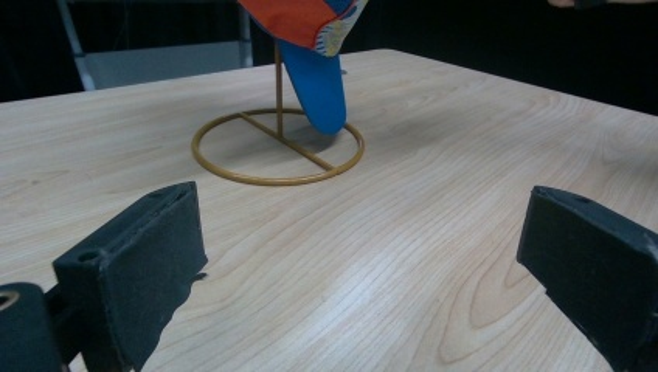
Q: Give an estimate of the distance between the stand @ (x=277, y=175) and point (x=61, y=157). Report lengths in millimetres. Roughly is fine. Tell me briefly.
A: Approximately 182mm.
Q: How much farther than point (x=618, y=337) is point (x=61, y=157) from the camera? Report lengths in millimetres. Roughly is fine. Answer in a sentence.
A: That's about 216mm.
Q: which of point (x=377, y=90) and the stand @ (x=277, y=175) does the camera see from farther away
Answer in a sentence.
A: Point (x=377, y=90) is the more distant one.
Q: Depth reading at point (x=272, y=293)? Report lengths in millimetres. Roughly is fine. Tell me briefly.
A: 176mm.
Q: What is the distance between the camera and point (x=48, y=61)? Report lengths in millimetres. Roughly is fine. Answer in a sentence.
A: Its depth is about 1589mm.
